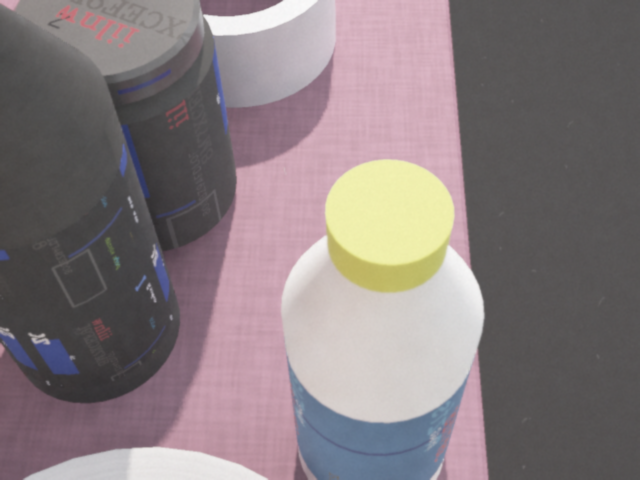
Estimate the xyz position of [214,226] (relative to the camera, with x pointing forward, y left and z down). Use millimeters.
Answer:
(377, 47, -6)

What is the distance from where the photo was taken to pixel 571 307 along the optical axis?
4.384 ft

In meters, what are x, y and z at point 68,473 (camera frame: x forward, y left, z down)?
(0.302, 0.089, 0.082)

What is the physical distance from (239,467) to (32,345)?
84 millimetres

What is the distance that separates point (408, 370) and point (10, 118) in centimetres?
12.2

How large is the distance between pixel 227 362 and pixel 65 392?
0.209 feet

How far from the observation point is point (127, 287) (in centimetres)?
29.3

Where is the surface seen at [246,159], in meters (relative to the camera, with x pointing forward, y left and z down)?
(0.406, 0.035, -0.038)

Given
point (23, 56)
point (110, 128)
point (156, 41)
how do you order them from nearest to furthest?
point (23, 56) → point (110, 128) → point (156, 41)

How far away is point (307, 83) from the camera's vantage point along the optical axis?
43.0 centimetres

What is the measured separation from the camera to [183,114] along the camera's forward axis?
0.31 meters

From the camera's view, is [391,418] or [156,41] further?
[156,41]

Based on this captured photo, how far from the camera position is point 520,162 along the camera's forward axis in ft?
4.91

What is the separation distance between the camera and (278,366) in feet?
1.14

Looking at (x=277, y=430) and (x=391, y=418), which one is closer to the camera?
(x=391, y=418)

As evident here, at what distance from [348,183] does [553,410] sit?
1.12m

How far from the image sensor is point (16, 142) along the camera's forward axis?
0.23 m

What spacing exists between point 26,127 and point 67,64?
25 mm

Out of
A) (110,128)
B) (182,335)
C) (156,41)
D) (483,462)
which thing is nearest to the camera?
(110,128)

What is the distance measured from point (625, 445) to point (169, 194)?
1048 millimetres

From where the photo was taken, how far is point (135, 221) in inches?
11.13

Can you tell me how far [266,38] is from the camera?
390 millimetres
